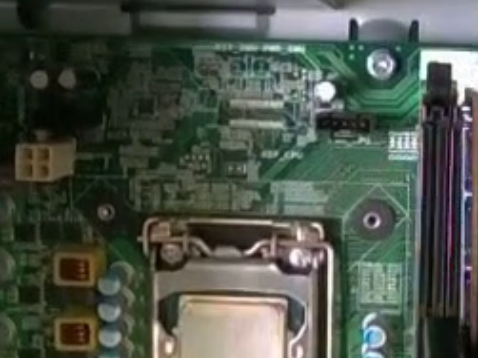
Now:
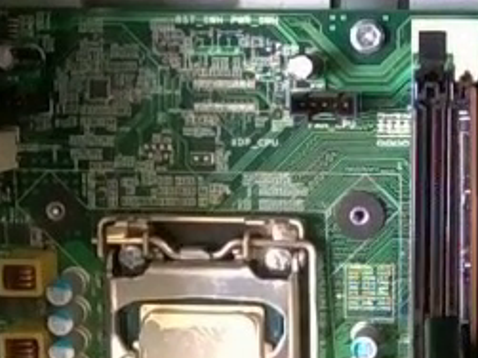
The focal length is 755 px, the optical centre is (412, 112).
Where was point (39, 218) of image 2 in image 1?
[91, 218]
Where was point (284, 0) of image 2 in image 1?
[308, 31]
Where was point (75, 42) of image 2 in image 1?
[126, 65]
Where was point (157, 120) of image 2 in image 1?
[196, 134]
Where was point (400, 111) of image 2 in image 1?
[409, 130]
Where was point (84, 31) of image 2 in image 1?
[135, 56]
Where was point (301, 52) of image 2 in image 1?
[325, 77]
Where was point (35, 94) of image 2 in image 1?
[90, 110]
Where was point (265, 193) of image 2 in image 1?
[290, 199]
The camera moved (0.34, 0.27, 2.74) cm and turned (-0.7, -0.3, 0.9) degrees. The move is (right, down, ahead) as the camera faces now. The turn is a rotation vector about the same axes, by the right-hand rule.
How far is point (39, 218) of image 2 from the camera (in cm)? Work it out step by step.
Same point in image 1: (91, 218)
Lens distortion: small
Without the rotation = (91, 218) rotated by (0.7, 0.3, -0.9) degrees = (98, 213)
Shift in x = 98 − 39 = 59 px
Pixels from centre = 98 − 412 = -314 px
Depth = (focal length × move right − pixels from centre × move ahead) / shift = (755 × 0.34 − (-314) × 2.74) / 59 = (256.7 − (-860.36)) / 59 = 1117.06 / 59 = 18.9 cm
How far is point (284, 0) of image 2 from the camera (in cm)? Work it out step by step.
Same point in image 1: (308, 31)
Lens distortion: small
Without the rotation = (308, 31) rotated by (0.7, 0.3, -0.9) degrees = (311, 23)
Shift in x = 311 − 284 = 27 px
Pixels from centre = 311 − 412 = -101 px
Depth = (focal length × move right − pixels from centre × move ahead) / shift = (755 × 0.34 − (-101) × 2.74) / 27 = (256.7 − (-276.74)) / 27 = 533.44 / 27 = 19.8 cm
